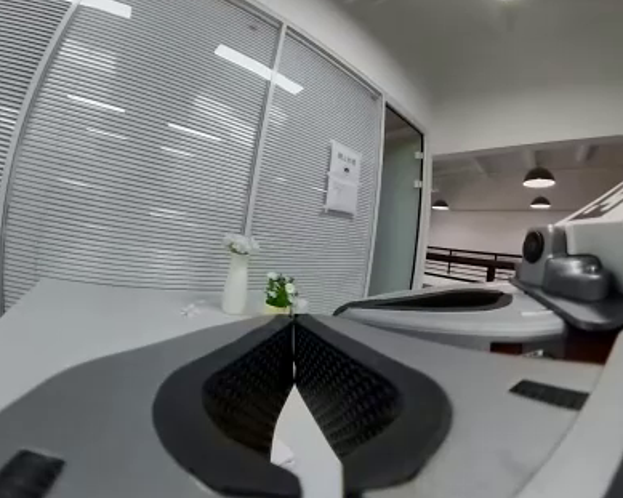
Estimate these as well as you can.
farther from lens, the spot at (108, 114) or the spot at (192, 92):
The spot at (192, 92)
depth to the spot at (231, 178):
1157 mm
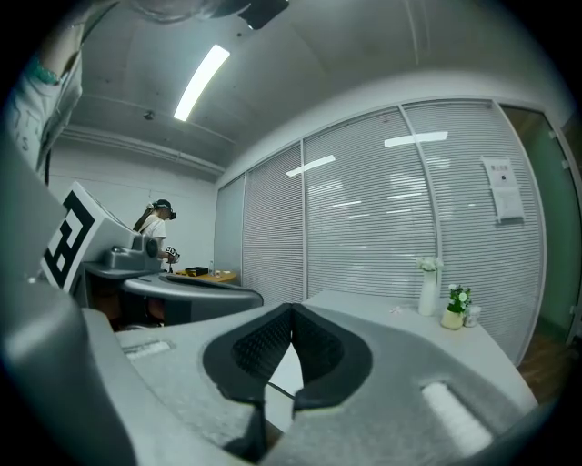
farther from lens, the spot at (316, 145) or the spot at (267, 207):
The spot at (267, 207)
depth to the spot at (189, 258):
2279 mm
